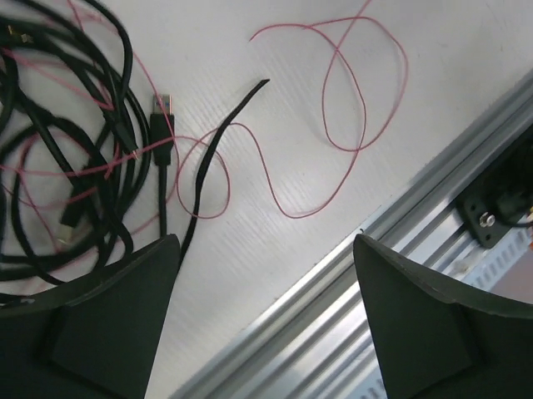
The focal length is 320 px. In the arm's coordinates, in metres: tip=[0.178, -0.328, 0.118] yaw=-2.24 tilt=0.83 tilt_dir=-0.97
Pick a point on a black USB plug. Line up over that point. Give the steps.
Black USB plug: pixel (161, 132)
Going straight down, the gripper lands at: (214, 219)
Gap right in the image ≈ -0.037 m
Gap up in the image ≈ 0.063 m
Image right, in the arm's axes = (cos(yaw), sin(yaw)) = (cos(-2.24), sin(-2.24)) = (-0.620, -0.784)
Image up, in the arm's axes = (-sin(yaw), cos(yaw)) = (0.784, -0.620)
Move = gap right × image right + gap up × image up = -0.037 × (-0.620, -0.784) + 0.063 × (0.784, -0.620) = (0.072, -0.010) m
Target = tip + move = (0.178, -0.328) + (0.072, -0.010) = (0.250, -0.338) m
Distance to move = √(0.072² + (-0.010)²) = 0.073 m
Lined up to begin with (within 0.02 m)? 0.073 ≥ 0.02, so no
